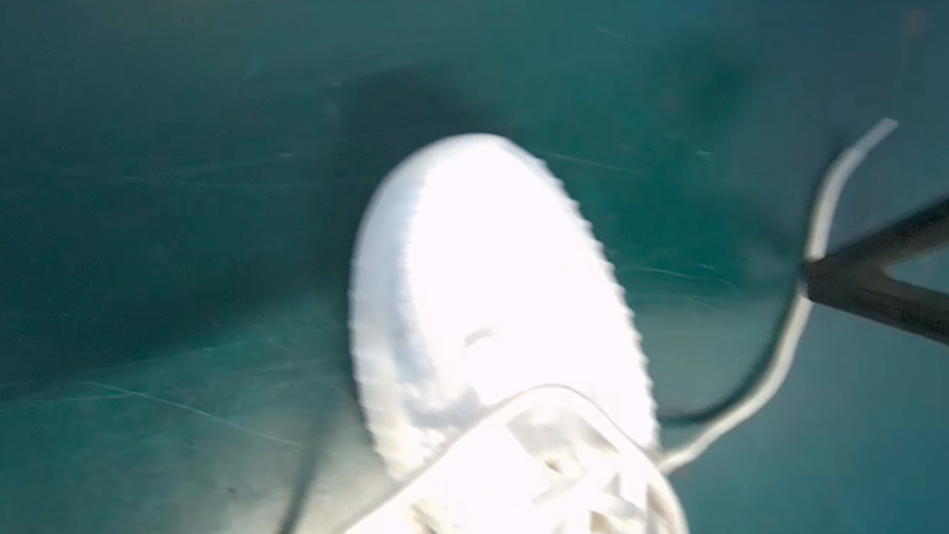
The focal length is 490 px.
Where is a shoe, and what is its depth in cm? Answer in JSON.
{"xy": [492, 314], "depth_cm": 13.7}
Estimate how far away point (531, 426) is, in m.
0.140
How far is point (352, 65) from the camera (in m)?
0.148
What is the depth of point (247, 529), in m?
0.152
